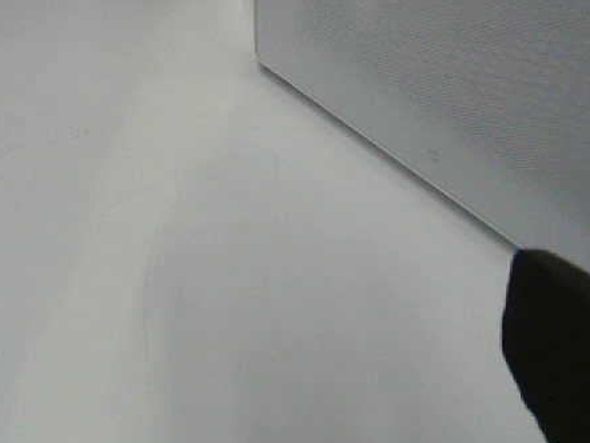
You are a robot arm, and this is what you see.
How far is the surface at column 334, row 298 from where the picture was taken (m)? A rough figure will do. The depth is 0.41 m.
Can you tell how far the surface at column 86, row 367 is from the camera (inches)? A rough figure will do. About 15 in.
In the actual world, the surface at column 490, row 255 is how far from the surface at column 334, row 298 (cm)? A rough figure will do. Approximately 10 cm.
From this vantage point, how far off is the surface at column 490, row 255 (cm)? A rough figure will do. About 43 cm.
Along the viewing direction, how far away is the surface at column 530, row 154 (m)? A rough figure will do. It's 0.34 m away.
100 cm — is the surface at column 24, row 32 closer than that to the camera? yep
